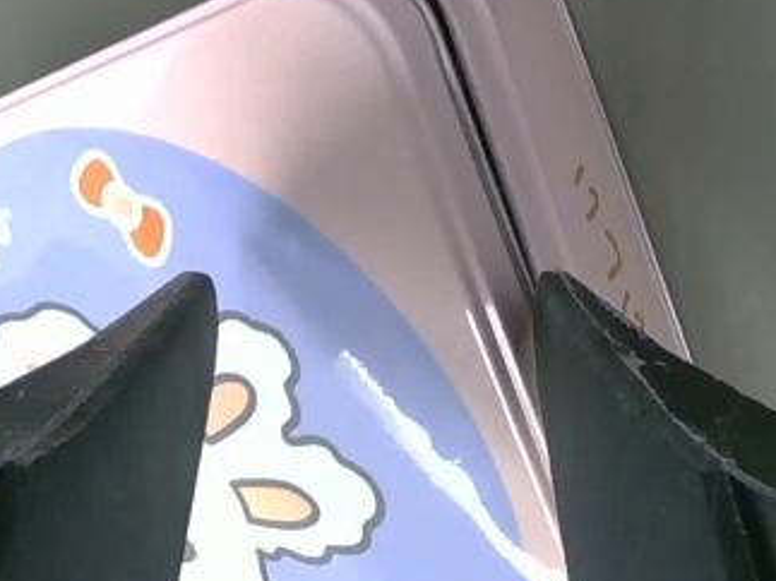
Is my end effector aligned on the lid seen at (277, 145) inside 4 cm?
yes

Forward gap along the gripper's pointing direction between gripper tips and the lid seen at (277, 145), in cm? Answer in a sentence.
Along the tool axis, the lid seen at (277, 145) sits beyond the tool tip by 2.7 cm.

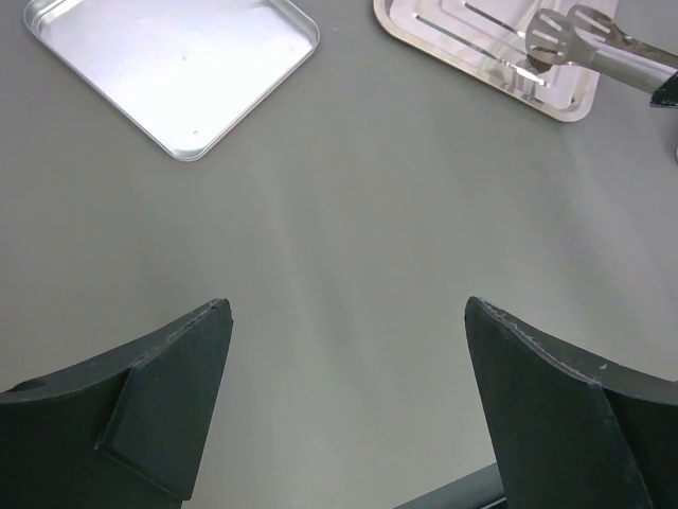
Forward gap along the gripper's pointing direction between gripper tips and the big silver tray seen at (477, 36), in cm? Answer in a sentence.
Along the tool axis, the big silver tray seen at (477, 36) sits beyond the tool tip by 38.2 cm.

